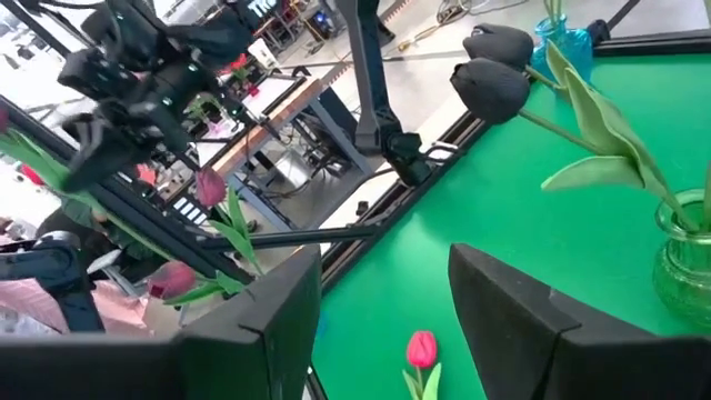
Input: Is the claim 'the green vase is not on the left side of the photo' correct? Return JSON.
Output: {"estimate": "yes"}
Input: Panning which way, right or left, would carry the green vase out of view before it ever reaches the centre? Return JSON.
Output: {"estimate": "left"}
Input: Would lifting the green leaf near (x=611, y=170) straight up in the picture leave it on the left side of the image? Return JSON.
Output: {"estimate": "no"}
